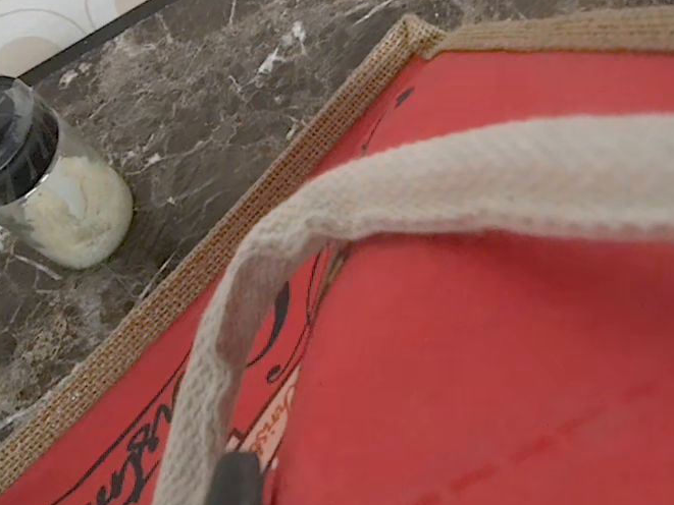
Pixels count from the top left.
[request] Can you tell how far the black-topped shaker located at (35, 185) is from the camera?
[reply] 13.3 in
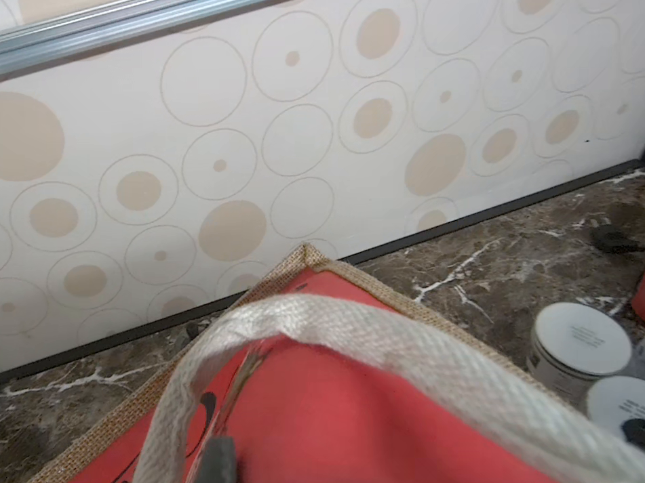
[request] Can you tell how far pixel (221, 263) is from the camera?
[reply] 27.4 in
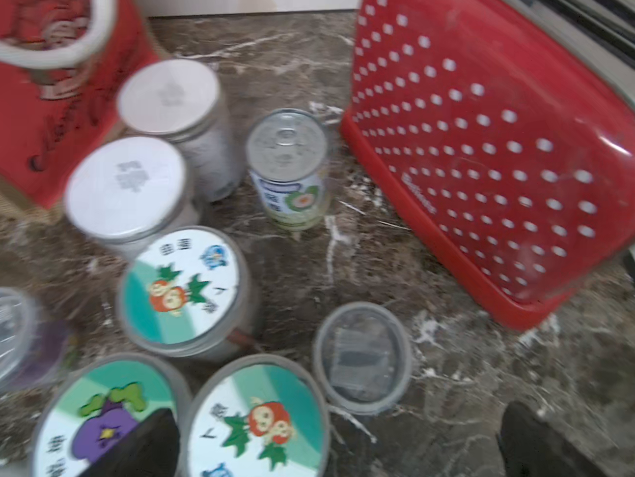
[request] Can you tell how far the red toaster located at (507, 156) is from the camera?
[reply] 7.6 in
